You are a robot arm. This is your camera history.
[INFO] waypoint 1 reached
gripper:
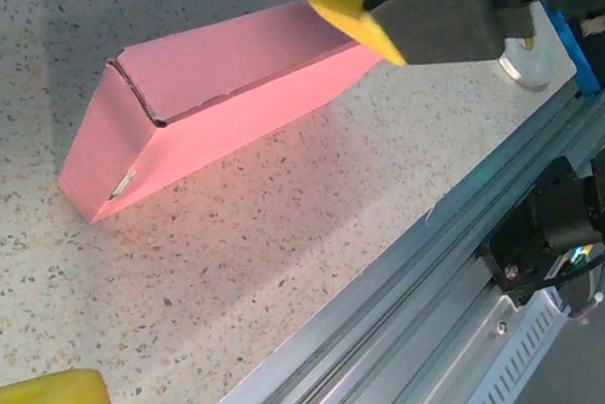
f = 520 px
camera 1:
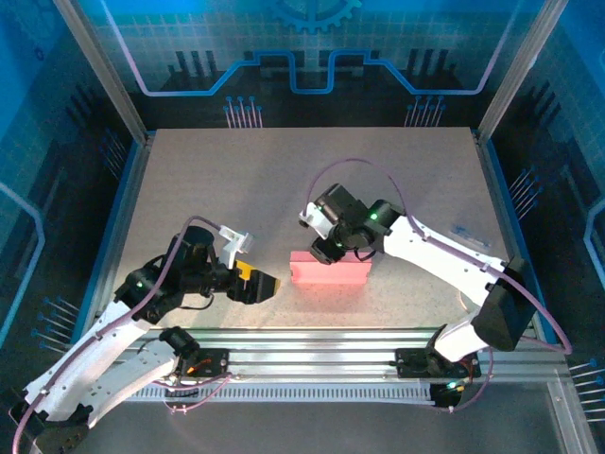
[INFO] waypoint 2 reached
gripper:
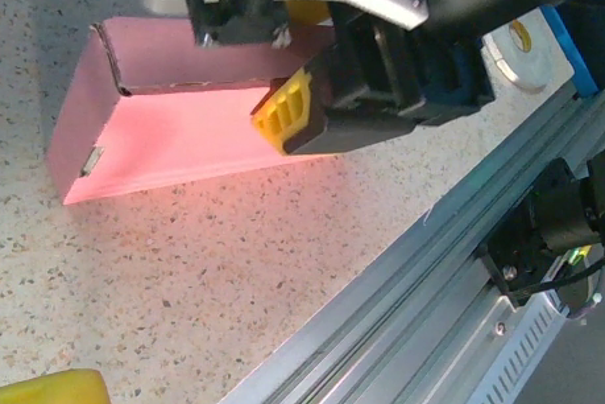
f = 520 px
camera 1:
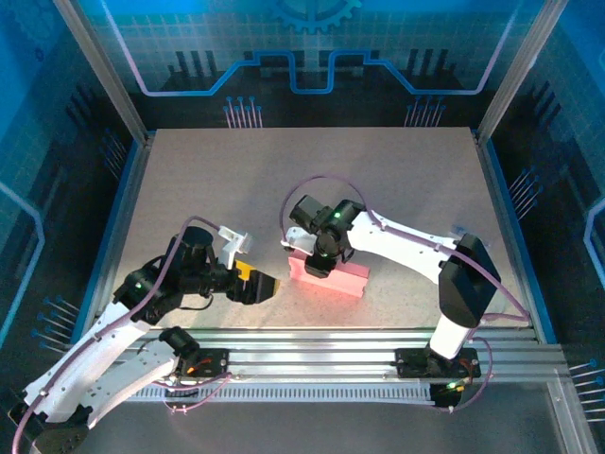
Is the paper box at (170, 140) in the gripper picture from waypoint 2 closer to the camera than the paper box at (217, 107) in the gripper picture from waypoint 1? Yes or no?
No
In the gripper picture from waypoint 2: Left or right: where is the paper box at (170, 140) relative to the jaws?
left
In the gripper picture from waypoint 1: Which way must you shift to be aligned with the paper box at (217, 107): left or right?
left
